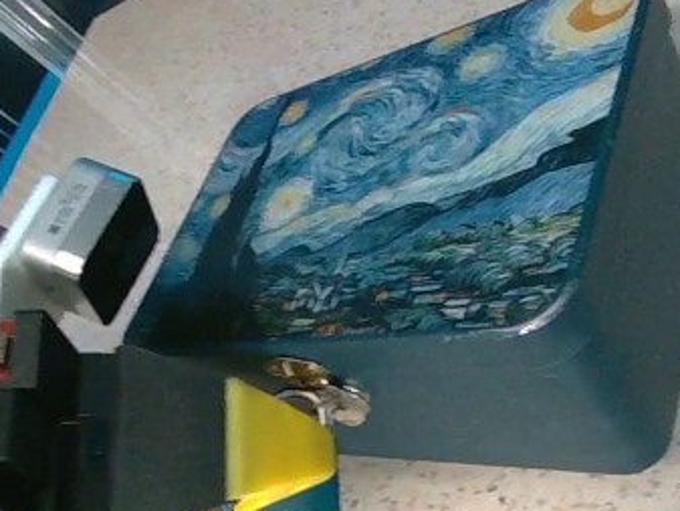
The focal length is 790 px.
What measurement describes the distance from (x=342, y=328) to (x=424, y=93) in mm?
89

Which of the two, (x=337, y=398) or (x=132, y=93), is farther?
(x=132, y=93)

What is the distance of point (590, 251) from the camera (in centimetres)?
18.6

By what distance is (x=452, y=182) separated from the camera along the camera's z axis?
22.9 centimetres

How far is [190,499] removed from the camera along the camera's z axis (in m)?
0.202

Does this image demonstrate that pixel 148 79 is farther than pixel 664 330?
Yes

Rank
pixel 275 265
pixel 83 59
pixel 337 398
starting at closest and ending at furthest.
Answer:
pixel 337 398 → pixel 275 265 → pixel 83 59

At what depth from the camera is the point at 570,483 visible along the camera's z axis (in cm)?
24.5

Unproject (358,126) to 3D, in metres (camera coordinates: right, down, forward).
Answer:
(0.006, -0.043, 0.279)

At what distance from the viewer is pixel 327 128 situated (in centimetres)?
29.2

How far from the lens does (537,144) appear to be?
8.54 inches

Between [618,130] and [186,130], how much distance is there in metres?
0.401

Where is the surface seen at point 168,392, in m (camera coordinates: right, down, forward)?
(-0.048, 0.038, 0.216)

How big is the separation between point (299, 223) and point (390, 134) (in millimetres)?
41

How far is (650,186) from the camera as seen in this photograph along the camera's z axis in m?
0.219

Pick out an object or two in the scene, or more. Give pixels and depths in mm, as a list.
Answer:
- padlock (323, 392): 236 mm
- starry-night lid (420, 205): 232 mm

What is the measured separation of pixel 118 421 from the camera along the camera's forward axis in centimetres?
21.3
